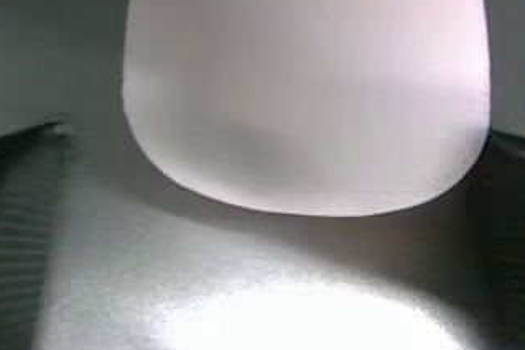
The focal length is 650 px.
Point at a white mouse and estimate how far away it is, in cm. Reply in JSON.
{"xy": [306, 73], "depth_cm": 9.4}
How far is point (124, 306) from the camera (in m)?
0.09
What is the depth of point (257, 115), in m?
0.09
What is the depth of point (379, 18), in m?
0.10
